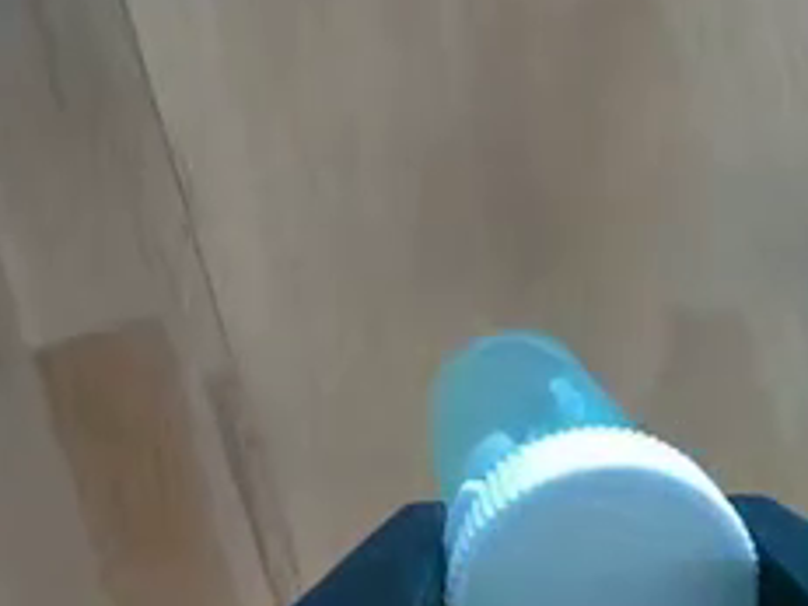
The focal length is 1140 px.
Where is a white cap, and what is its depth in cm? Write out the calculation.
Pixel: (603, 555)
Edges: (449, 591), (753, 591)
Apparent size = 753 - 449 = 304 px
Real size: about 2.5 cm
Depth = focal length * real size / apparent size = 1140 * 2.5 / 304 = 9.4 cm
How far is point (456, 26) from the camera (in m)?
0.178
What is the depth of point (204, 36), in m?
0.174
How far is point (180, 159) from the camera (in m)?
0.175
